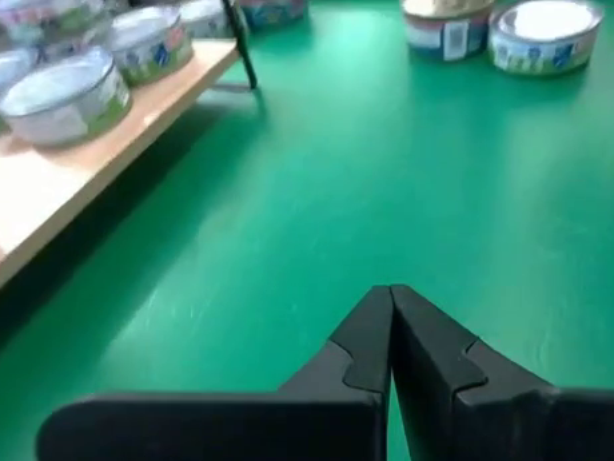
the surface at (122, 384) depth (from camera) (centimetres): 23.3
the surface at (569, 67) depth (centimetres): 31.7
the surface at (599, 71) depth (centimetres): 31.8
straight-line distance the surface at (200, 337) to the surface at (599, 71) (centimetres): 35.2
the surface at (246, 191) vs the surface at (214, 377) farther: surface at (246, 191)
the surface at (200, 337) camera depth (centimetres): 24.1
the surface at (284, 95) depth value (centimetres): 40.4
